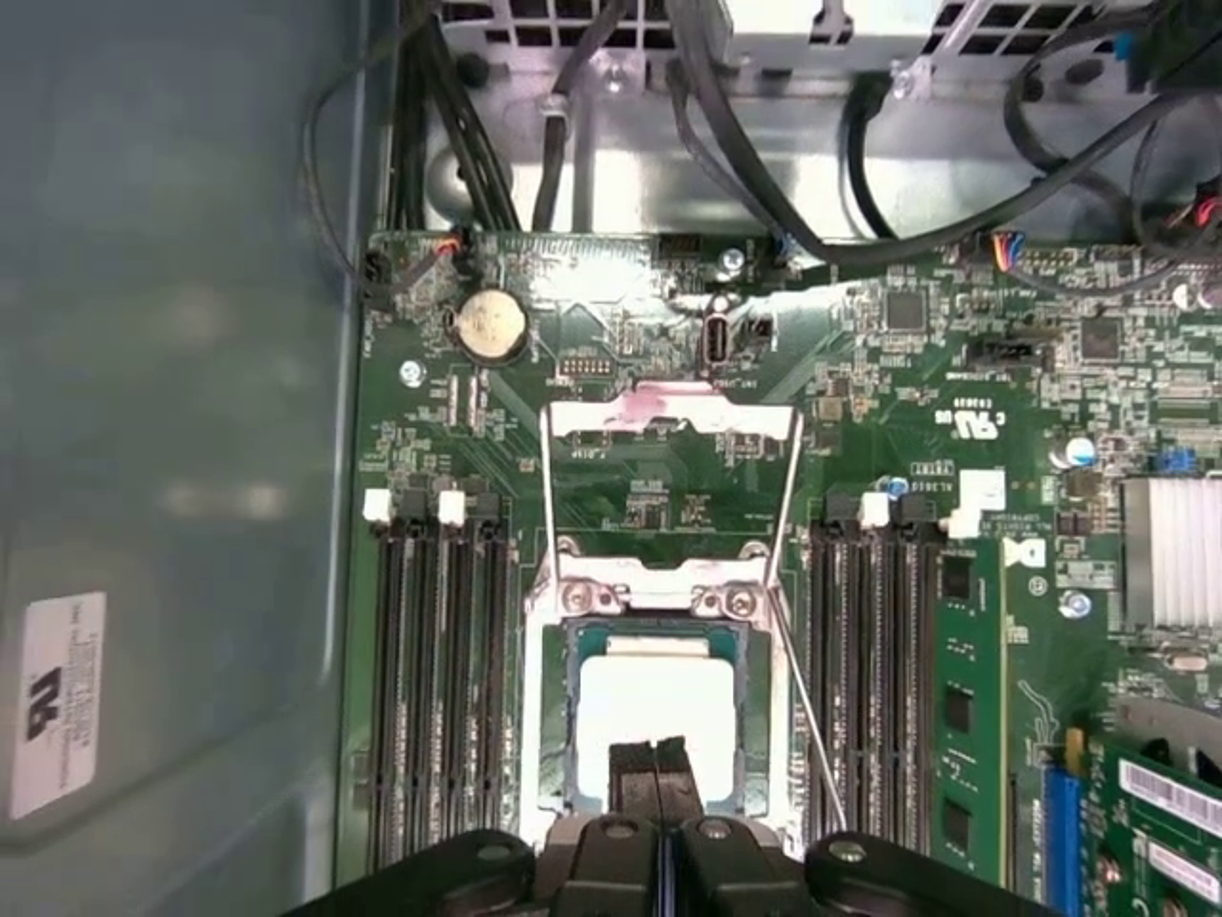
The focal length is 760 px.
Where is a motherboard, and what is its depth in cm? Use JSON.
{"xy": [642, 449], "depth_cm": 22.3}
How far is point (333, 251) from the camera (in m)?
0.20
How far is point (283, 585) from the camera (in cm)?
18.5
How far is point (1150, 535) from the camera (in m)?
0.21
